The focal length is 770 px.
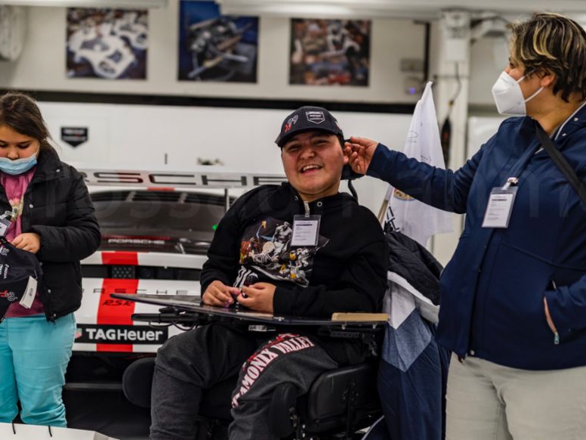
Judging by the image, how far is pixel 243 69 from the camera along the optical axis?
10168mm

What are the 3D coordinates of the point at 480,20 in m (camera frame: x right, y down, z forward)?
(1.99, -2.12, 8.20)

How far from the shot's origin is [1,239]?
8.03ft

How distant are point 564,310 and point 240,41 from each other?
892 centimetres

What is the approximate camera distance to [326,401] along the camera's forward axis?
2.17 m

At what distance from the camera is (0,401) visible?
2.56 metres

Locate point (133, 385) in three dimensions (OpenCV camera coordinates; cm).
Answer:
(-50, 52, 241)

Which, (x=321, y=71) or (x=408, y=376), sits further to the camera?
(x=321, y=71)

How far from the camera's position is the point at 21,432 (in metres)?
2.34

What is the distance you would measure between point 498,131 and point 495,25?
6353mm

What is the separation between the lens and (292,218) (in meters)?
2.50

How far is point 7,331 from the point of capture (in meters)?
2.53

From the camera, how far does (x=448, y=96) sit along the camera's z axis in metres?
8.46

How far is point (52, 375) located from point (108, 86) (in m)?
8.06

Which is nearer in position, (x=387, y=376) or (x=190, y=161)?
(x=387, y=376)

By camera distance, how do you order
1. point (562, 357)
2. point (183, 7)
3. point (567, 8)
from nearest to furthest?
point (562, 357)
point (567, 8)
point (183, 7)

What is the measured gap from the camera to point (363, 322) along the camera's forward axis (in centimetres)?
225

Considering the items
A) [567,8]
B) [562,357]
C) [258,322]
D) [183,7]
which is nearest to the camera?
[562,357]

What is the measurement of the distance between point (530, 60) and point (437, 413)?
3.77ft

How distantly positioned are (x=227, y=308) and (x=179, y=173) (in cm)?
102

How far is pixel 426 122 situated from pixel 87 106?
6.51 m

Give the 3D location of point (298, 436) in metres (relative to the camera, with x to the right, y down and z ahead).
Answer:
(0.02, 0.59, 2.10)
